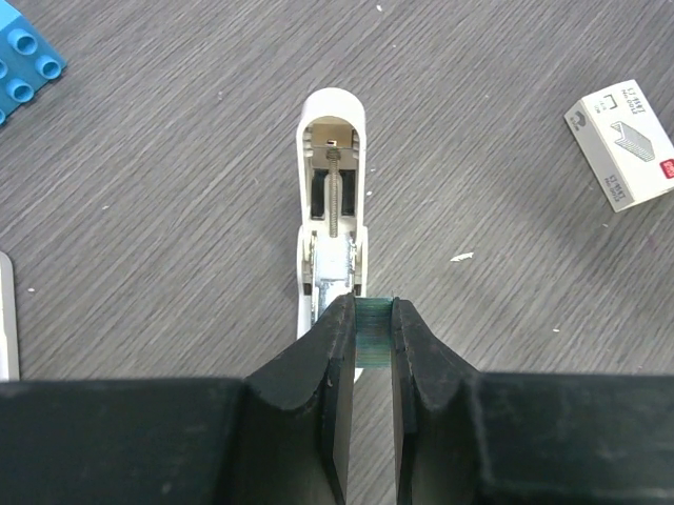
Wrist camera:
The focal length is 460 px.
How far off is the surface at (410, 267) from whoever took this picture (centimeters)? 19.7 cm
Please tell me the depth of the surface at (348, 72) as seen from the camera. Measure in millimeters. 223 mm
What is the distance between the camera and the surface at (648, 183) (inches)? 7.4 in
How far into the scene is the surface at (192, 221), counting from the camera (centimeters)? 20.5 cm
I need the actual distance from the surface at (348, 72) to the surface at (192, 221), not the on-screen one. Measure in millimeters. 103 mm
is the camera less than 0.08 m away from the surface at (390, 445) no
